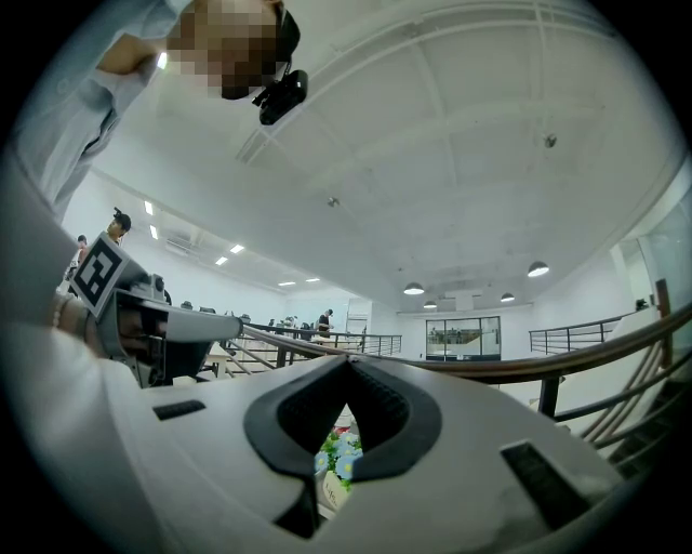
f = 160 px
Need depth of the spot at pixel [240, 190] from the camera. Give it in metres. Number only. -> 2.17
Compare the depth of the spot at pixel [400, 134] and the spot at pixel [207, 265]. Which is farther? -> spot at pixel [207, 265]
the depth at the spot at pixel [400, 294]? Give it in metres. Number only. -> 7.13
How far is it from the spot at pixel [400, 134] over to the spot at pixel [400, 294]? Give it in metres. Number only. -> 6.28
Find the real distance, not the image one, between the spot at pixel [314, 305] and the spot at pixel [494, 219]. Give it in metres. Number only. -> 6.71
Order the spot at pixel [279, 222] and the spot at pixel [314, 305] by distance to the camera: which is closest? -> spot at pixel [279, 222]
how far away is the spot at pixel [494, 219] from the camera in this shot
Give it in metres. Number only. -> 2.92
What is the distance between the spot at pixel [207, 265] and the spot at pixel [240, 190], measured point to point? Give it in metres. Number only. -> 5.28
